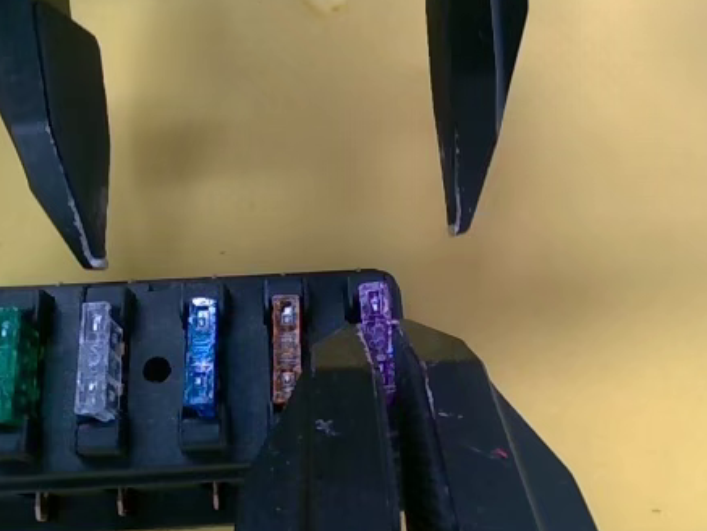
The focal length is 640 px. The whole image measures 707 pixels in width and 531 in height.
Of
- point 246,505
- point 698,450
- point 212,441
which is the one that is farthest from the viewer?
point 698,450

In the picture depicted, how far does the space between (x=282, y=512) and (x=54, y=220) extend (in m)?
0.08

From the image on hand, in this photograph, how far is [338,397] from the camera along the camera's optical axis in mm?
73

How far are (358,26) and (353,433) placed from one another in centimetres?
12.9

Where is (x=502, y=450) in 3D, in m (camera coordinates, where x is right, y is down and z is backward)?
(0.015, 0.019, -0.067)

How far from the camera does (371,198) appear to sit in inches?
5.90

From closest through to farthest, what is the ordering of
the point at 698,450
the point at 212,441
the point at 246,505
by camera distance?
the point at 246,505 → the point at 212,441 → the point at 698,450

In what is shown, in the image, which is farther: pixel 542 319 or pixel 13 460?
pixel 542 319

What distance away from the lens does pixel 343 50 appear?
0.17 meters

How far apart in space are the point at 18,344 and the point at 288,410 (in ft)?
0.18

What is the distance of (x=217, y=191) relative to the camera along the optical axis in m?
0.15

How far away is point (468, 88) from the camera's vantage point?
0.12 meters

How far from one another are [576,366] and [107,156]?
0.346 feet

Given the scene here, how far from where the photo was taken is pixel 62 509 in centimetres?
11.0

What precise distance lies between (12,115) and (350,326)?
0.07 metres

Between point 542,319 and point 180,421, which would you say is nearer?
point 180,421

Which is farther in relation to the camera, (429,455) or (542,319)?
(542,319)

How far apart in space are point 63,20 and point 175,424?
3.04 inches

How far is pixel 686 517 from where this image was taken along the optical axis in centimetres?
12.6

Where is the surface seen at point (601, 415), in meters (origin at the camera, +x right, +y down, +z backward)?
(0.050, 0.031, -0.133)

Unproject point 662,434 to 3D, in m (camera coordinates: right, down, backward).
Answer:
(0.062, 0.034, -0.133)

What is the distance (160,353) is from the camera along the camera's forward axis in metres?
0.11

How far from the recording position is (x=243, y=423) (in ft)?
0.34
